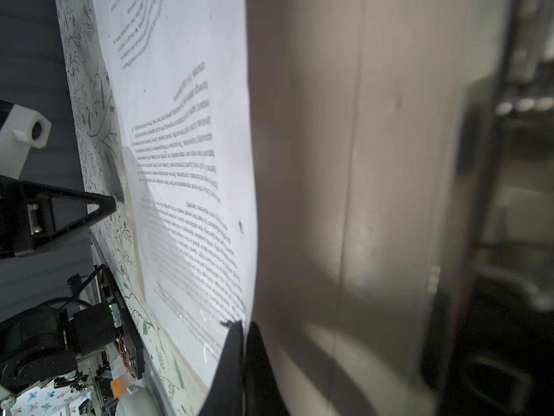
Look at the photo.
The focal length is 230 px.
Between the spot at (70,104) and the spot at (121,58), which is at greater depth?
It's the spot at (70,104).

From the camera, how far is the spot at (153,259)?
Approximately 198 millimetres.

Depth-wise, how much farther is the spot at (58,200) than the spot at (208,351)?
86 millimetres.

Between the spot at (110,93) and the spot at (30,348), which is nearer the lens?
It's the spot at (110,93).

distance the spot at (121,58) and the spot at (30,348)
About 346 millimetres, straight-line.

